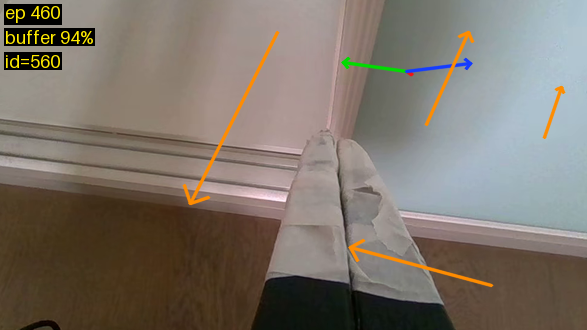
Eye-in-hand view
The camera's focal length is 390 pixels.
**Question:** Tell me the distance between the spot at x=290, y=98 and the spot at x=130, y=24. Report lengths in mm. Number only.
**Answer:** 369

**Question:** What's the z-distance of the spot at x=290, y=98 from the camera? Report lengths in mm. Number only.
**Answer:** 713

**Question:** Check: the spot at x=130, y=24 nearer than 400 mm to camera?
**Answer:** no

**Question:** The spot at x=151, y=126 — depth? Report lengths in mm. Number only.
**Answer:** 700

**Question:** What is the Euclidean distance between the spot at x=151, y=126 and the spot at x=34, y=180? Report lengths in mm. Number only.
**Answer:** 237

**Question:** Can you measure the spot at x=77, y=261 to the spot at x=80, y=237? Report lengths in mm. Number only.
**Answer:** 42

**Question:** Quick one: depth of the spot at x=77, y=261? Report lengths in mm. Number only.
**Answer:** 672

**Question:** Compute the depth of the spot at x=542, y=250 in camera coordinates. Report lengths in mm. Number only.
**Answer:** 657

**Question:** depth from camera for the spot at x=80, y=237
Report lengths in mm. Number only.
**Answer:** 690

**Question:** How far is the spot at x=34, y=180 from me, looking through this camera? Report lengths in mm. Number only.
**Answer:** 708

